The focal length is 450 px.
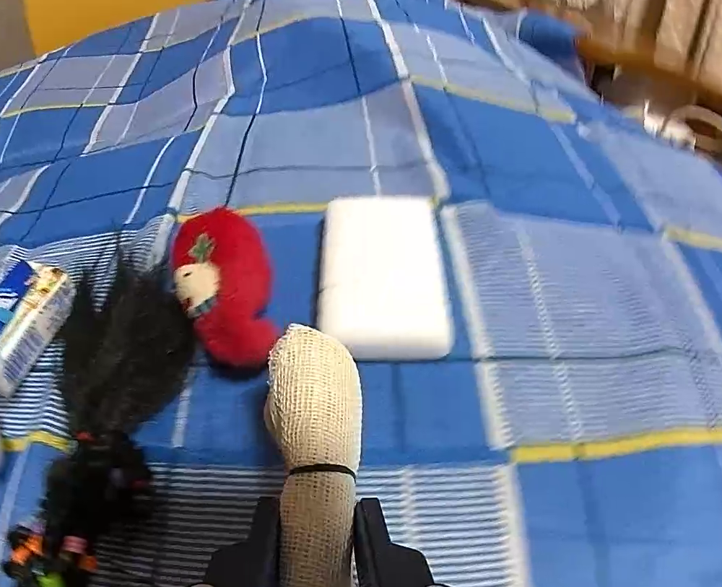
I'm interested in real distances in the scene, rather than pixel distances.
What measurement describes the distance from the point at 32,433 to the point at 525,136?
1.292 ft

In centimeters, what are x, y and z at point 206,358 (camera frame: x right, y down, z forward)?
(-7.2, 2.9, 19.8)

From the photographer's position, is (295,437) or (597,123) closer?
(295,437)

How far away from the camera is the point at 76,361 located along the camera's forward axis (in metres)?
0.172

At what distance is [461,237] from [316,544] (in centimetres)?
19.7

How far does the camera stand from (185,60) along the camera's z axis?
0.500m

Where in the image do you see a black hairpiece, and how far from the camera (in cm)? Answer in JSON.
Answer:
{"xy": [117, 366], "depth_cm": 16.3}

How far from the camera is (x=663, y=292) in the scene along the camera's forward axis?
0.236 meters

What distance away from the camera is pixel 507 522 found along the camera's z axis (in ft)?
0.484

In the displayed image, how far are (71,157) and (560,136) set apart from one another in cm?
49.7

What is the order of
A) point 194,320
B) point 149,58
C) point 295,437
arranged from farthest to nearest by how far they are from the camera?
point 149,58
point 194,320
point 295,437

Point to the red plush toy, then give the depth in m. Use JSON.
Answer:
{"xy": [222, 287], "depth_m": 0.187}

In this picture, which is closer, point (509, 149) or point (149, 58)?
point (509, 149)

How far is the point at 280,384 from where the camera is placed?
0.418 ft

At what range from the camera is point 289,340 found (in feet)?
0.443

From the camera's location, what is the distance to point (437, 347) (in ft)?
0.632

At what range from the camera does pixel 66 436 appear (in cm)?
15.7

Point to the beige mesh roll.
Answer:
(319, 395)

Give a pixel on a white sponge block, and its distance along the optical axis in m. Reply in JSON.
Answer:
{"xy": [384, 279], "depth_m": 0.208}

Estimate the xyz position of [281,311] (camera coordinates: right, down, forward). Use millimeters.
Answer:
(-39, 9, 217)

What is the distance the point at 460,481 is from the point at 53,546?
0.157 meters
